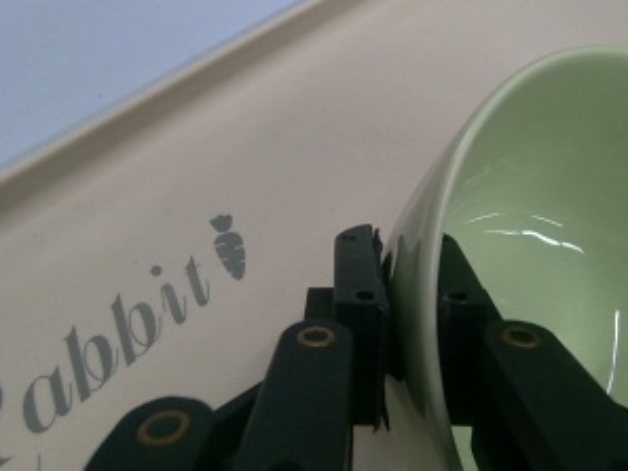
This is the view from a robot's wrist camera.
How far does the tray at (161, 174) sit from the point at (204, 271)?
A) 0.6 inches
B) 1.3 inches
B)
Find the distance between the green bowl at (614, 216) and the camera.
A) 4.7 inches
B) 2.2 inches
A)
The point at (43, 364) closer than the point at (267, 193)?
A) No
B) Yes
B)
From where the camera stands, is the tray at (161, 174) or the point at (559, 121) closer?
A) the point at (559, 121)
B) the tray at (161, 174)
A)
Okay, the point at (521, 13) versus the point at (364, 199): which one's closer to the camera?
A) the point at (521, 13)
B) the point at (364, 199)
B)
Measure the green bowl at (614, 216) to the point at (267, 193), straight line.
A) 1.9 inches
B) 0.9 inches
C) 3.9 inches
C)
